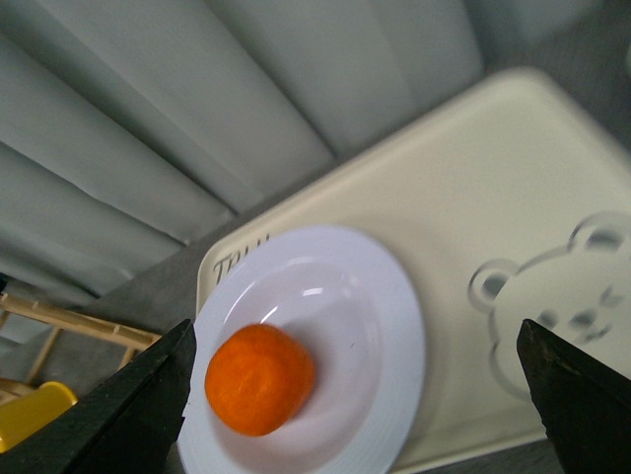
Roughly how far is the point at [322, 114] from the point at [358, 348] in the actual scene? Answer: ~0.228 m.
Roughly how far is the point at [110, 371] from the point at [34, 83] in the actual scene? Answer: ~0.318 m.
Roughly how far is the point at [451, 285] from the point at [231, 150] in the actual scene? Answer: ~0.237 m.
